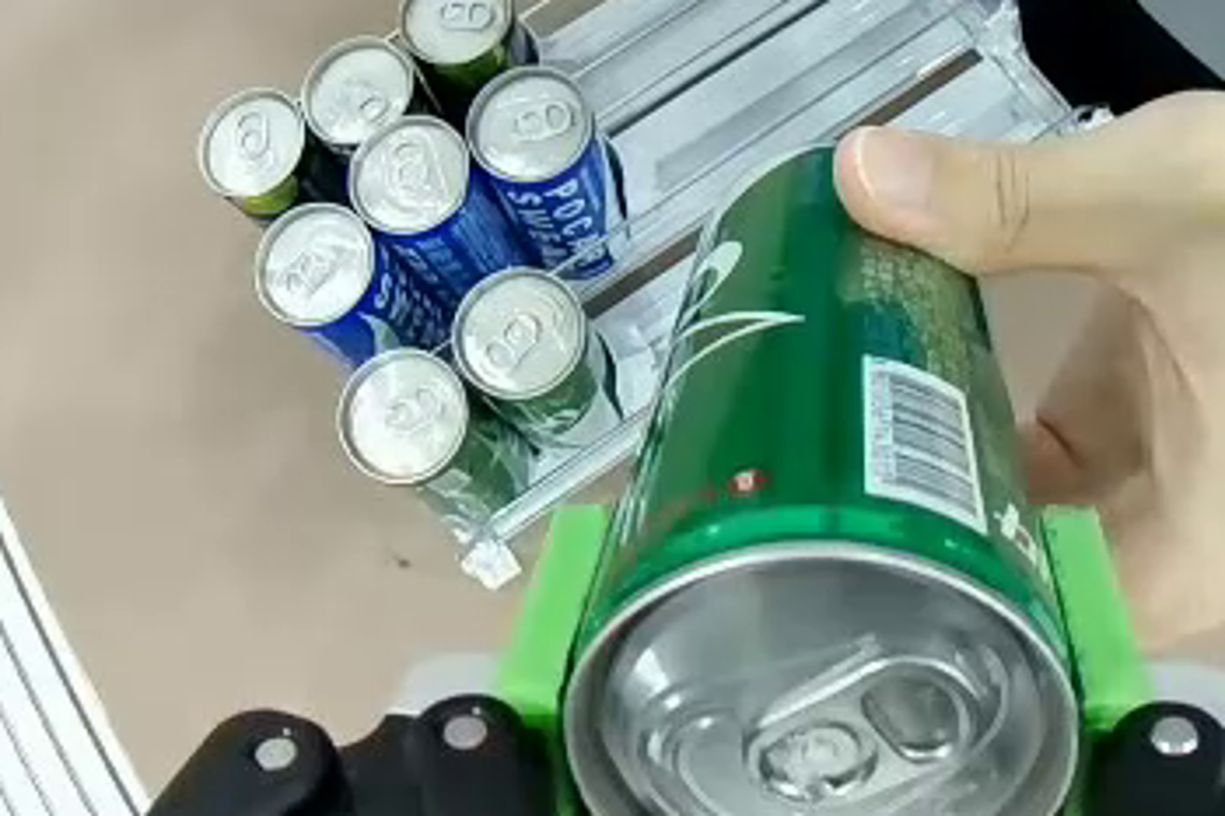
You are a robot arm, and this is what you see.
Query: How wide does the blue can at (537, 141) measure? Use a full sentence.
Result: From the image, the width of the blue can at (537, 141) is estimated at 0.049 metres.
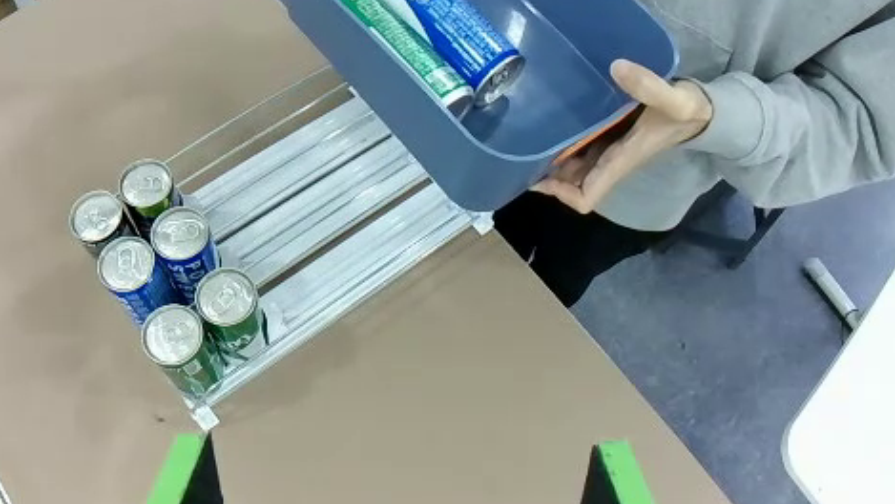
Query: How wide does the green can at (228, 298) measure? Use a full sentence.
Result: From the image, the width of the green can at (228, 298) is estimated at 0.048 metres.
